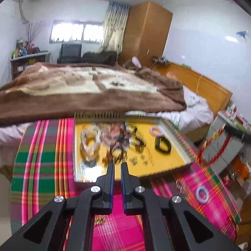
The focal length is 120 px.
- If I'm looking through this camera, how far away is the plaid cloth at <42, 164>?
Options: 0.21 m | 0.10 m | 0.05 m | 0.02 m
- 0.21 m
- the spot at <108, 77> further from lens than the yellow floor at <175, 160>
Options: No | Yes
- Yes
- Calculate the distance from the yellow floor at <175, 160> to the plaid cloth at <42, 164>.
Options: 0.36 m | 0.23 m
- 0.36 m
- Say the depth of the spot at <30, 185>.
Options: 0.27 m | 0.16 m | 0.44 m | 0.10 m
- 0.16 m
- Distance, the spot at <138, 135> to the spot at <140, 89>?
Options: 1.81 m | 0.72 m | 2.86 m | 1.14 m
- 0.72 m
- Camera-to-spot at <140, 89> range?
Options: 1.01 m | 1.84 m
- 1.01 m
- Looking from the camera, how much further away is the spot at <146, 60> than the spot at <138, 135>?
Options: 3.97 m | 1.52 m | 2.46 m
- 1.52 m
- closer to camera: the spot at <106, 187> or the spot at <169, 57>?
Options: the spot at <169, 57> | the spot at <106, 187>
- the spot at <106, 187>
